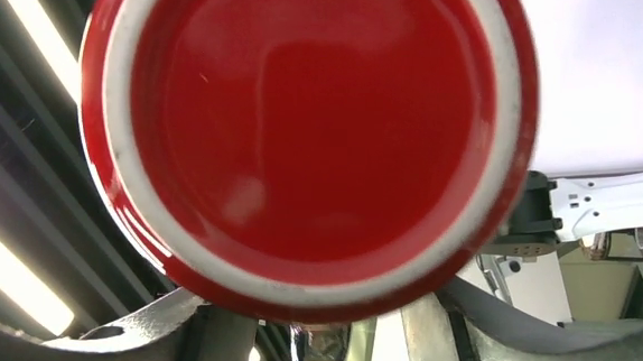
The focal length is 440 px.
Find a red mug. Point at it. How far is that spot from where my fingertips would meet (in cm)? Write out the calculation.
Where the fingertips would meet: pixel (328, 244), depth ≈ 14.9 cm
Red mug: pixel (310, 103), depth ≈ 7.9 cm
Forward = object depth - fingertip depth = 7.9 - 14.9 = -7.0 cm
Right of the fingertips ≈ -0.2 cm
Down from the fingertips ≈ -3.4 cm
Straight-line distance = √(forward² + right² + down²) = √((-7.0)² + (-0.2)² + (-3.4)²) = 7.8 cm
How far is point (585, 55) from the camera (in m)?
0.67
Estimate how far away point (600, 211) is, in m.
0.48
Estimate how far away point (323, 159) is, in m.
0.08
